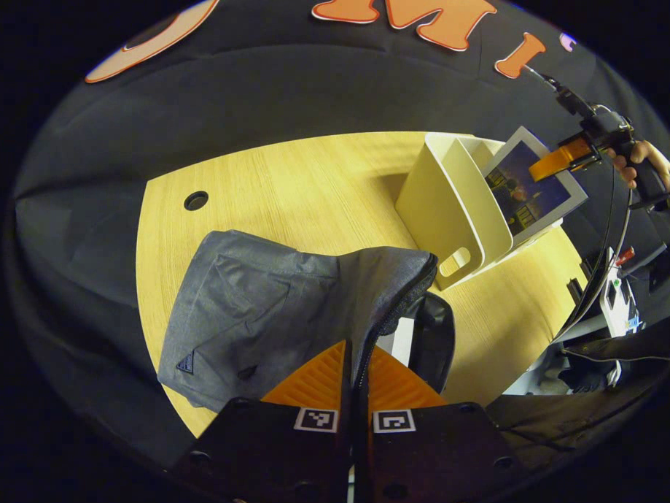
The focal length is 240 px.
The distance of the cream bookshelf at pixel (449, 206) from the surface at (256, 144) is about 18.4 inches.
The distance of the wooden table at pixel (296, 185) from the schoolbag at pixel (267, 309) is about 11.5 inches.
The distance of the surface at (374, 87) from the surface at (203, 401) is about 29.2 inches.
The distance of the surface at (344, 209) from the surface at (350, 370) is about 14.9 inches.
The distance of the surface at (248, 92) from the surface at (482, 150) is about 19.0 inches.
Out of the surface at (248, 92) and the surface at (256, 144), the one further from the camera is the surface at (256, 144).
Judging by eye, the wooden table at pixel (296, 185) is 18.3 inches from the camera.
